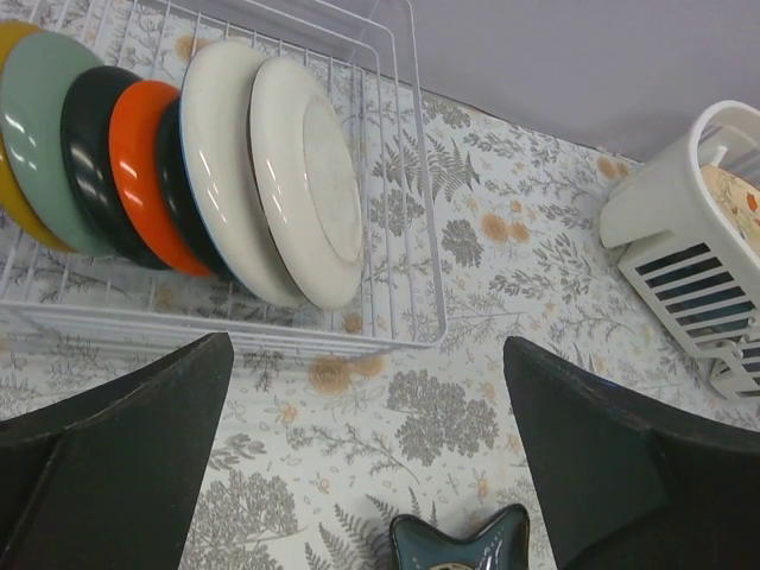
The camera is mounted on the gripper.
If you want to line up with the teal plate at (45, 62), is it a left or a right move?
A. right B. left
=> B. left
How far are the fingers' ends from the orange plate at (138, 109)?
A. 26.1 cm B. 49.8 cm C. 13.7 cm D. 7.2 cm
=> A. 26.1 cm
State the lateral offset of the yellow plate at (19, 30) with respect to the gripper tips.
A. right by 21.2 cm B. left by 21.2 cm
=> B. left by 21.2 cm
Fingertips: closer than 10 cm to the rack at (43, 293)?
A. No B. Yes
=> A. No
